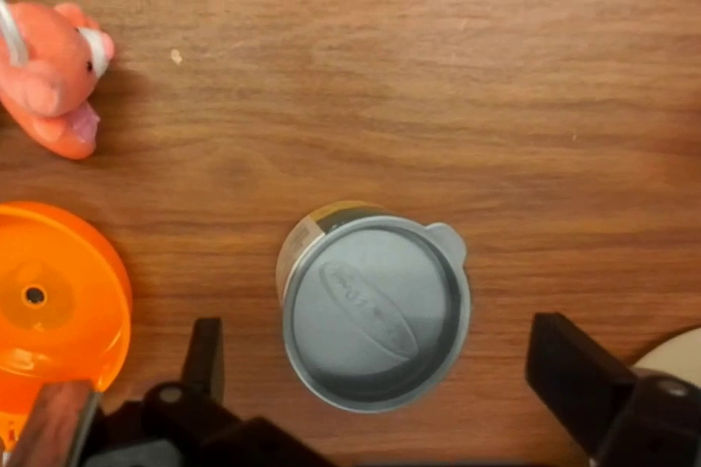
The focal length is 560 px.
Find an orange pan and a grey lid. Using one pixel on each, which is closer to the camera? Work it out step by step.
Orange pan: at (9, 292), depth ~ 24.2 cm
Grey lid: at (378, 301), depth ~ 19.9 cm
Depths: 19.9 < 24.2
Closer to the camera: grey lid
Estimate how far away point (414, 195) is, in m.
0.25
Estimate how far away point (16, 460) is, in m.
0.10
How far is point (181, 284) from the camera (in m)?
0.25
